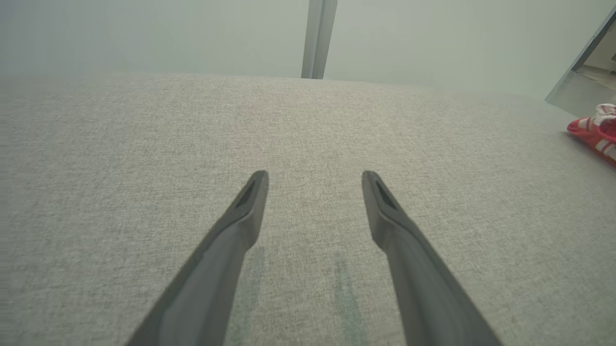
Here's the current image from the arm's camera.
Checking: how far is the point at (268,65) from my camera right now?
~24.5 in
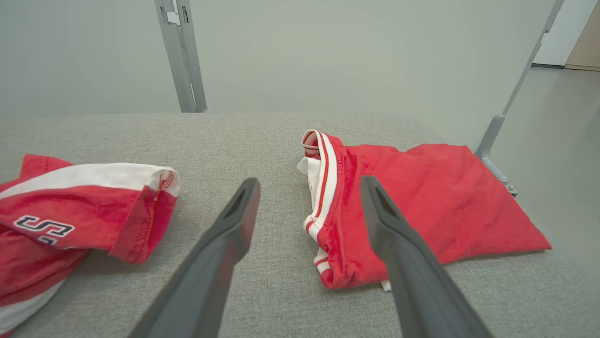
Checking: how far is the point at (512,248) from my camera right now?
~8.5 in
